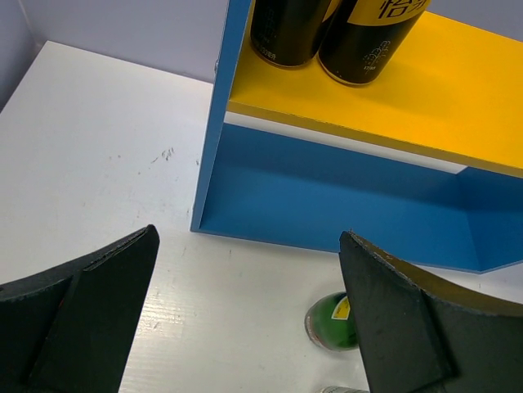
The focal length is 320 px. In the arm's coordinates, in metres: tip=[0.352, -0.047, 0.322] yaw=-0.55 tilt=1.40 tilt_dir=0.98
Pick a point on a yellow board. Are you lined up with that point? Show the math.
Yellow board: at (445, 100)
Where the gripper would land if lowered straight down: (192, 324)
Error right in the picture ≈ 0.188 m
Error up in the picture ≈ 0.167 m
Picture right, in the arm's axes = (cos(yaw), sin(yaw)) = (cos(-0.55), sin(-0.55)) = (0.853, -0.523)
Picture up, in the arm's axes = (-sin(yaw), cos(yaw)) = (0.523, 0.853)
Move = error right × picture right + error up × picture up = 0.188 × (0.853, -0.523) + 0.167 × (0.523, 0.853) = (0.248, 0.044) m
Target = tip + move = (0.352, -0.047) + (0.248, 0.044) = (0.600, -0.003) m
Length of the move = √(0.248² + 0.044²) = 0.252 m
Lined up (within 0.02 m)? 0.252 ≥ 0.02, so no
